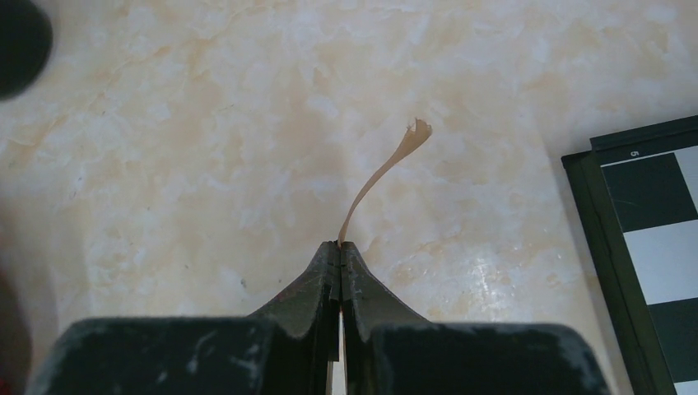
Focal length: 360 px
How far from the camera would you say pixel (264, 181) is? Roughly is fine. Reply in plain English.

25 centimeters or so.

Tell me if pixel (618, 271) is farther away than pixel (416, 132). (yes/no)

No.

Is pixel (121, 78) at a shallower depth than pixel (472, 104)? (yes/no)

No.

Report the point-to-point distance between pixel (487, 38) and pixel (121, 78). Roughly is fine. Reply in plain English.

~28 centimeters

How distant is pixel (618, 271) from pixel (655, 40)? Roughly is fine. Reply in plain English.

Roughly 16 centimeters.

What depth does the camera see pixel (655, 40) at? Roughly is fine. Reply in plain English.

Somewhere near 23 centimeters.

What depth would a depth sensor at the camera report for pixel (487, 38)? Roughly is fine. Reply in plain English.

Depth: 24 centimeters.

